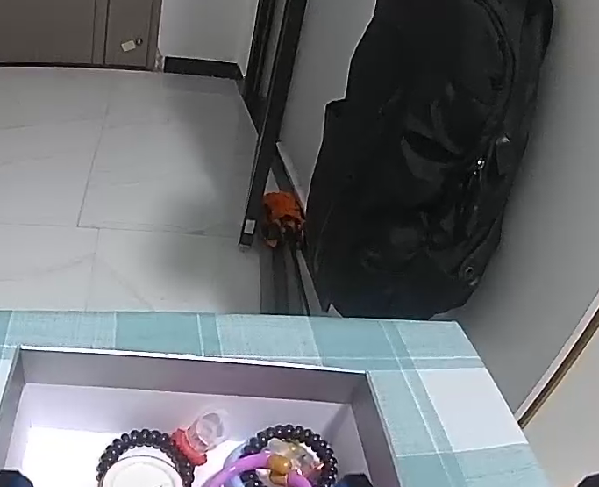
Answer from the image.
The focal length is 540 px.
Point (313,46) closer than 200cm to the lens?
Yep.

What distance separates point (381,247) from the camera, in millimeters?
It's roughly 585mm from the lens.

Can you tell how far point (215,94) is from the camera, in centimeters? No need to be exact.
It's 223cm away.

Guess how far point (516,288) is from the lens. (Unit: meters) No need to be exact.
About 0.57m from the camera.

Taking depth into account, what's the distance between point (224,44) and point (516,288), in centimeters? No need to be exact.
Around 214cm.

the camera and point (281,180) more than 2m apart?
Nope.

